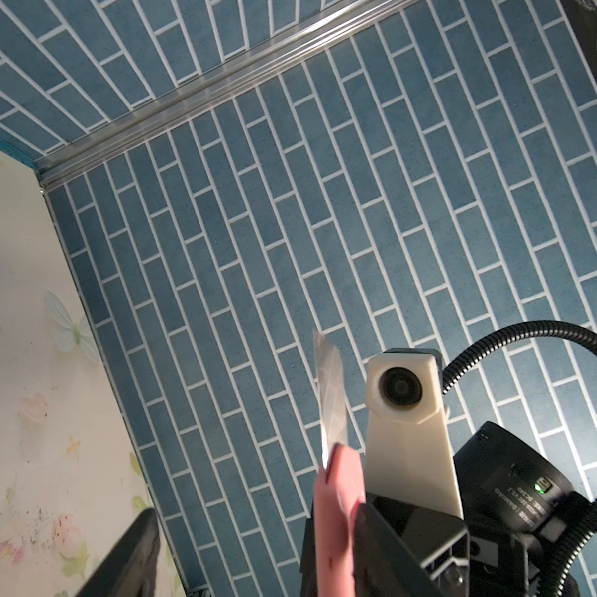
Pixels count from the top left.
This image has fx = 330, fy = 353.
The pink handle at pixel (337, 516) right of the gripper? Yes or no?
Yes.
